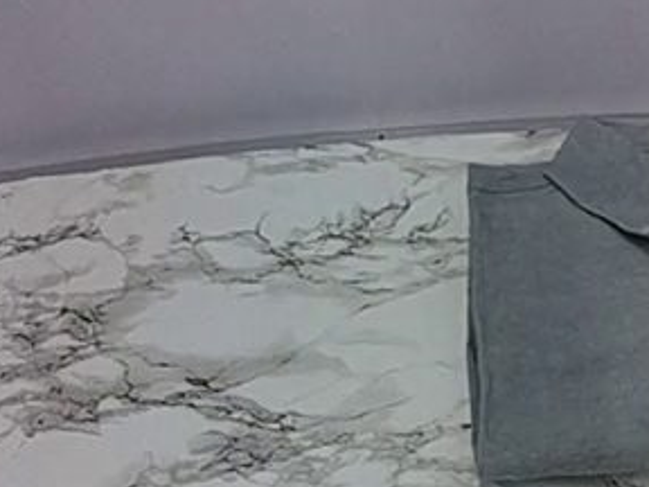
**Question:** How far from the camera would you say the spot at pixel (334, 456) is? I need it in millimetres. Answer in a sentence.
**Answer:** Seen from the camera, the spot at pixel (334, 456) lies at a depth of 364 millimetres.

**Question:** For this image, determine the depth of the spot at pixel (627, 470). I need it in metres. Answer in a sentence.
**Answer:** Relative to the camera, the spot at pixel (627, 470) sits at a depth of 0.309 metres.

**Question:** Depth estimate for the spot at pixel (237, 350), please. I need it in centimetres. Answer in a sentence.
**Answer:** In camera coordinates, the spot at pixel (237, 350) has a depth of 42.1 centimetres.

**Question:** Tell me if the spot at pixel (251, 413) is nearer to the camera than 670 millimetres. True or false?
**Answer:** True.

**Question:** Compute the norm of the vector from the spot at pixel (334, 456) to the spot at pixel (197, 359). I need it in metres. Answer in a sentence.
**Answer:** As the crow flies, the spot at pixel (334, 456) to the spot at pixel (197, 359) is 0.102 metres.

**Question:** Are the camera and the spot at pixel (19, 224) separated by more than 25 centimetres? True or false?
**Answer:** True.

